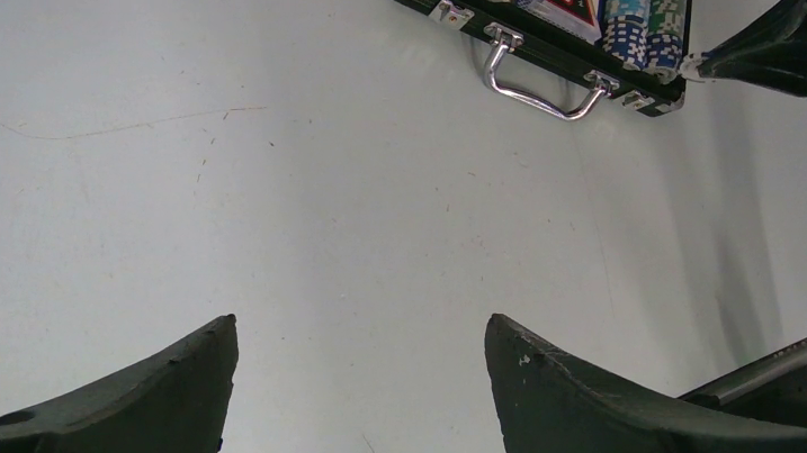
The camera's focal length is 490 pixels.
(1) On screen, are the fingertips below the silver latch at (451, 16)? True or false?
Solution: True.
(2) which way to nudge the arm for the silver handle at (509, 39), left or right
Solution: right
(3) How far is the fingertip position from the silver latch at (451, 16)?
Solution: Around 0.308 m, I'd say.
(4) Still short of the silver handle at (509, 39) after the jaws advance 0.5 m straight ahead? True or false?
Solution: False.
